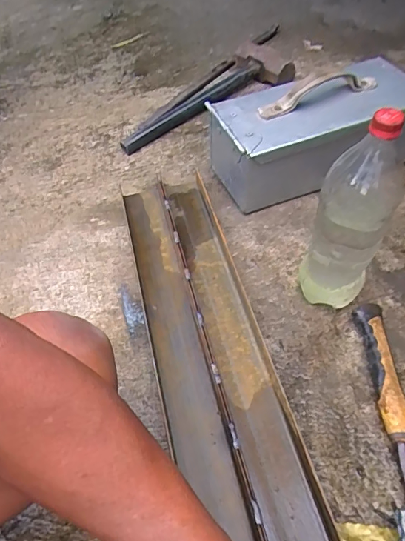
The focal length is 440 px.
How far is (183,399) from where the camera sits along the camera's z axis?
0.56 m

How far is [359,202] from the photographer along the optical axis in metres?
0.49

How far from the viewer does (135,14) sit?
4.324 feet

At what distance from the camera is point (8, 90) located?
3.743 ft

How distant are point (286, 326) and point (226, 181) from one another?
29.4 centimetres

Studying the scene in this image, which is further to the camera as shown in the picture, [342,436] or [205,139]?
[205,139]

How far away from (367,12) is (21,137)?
0.96 meters

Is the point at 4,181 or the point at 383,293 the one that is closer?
the point at 383,293

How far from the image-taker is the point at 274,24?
112.9 centimetres

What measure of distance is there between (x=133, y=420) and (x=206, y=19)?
1.25 metres

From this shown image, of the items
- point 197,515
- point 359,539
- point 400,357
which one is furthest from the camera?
point 400,357

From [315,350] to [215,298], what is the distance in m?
0.16

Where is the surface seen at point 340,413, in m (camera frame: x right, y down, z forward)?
(0.171, 0.179, 0.558)

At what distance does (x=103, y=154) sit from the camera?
37.19 inches

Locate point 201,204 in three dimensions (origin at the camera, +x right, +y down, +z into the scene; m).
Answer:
(-0.002, -0.119, 0.791)

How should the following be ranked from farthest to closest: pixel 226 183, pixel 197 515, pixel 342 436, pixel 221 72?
pixel 221 72
pixel 226 183
pixel 342 436
pixel 197 515

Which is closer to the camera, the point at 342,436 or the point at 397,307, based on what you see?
the point at 342,436

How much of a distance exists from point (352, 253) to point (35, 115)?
0.85 metres

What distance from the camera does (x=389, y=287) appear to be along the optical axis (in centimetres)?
66.8

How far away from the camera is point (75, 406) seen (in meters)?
0.23

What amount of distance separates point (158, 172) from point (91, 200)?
0.478ft

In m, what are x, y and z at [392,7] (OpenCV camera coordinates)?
(0.515, -0.715, 1.226)

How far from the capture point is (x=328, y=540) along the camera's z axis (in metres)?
0.46
